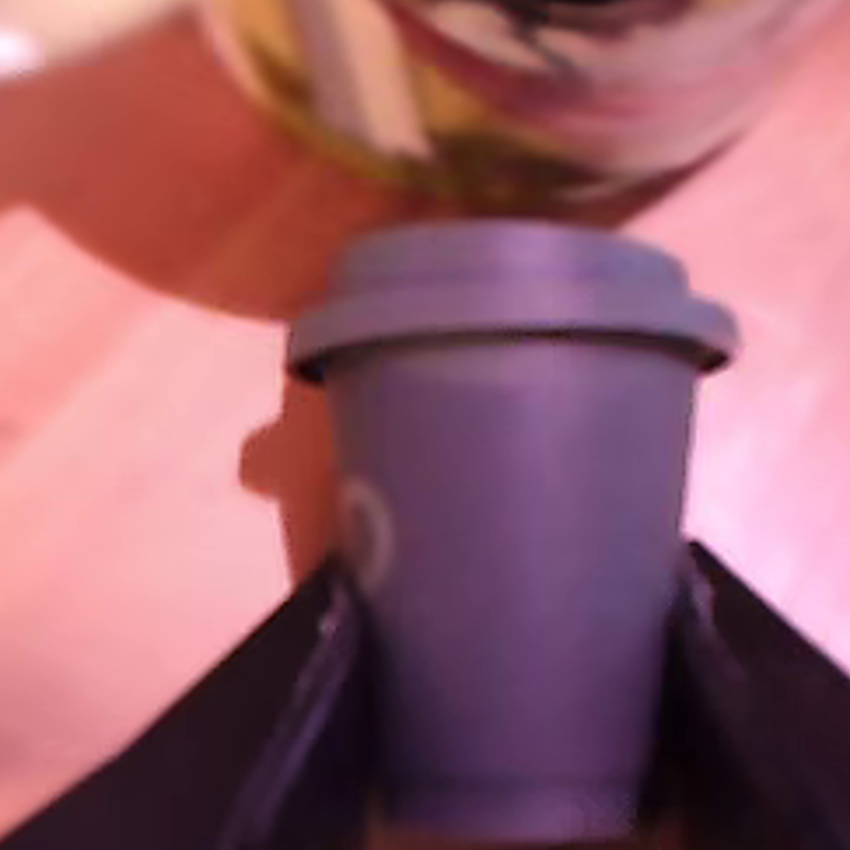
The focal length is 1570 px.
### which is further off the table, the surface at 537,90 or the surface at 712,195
The surface at 537,90.

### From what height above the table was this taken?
0.144 m.

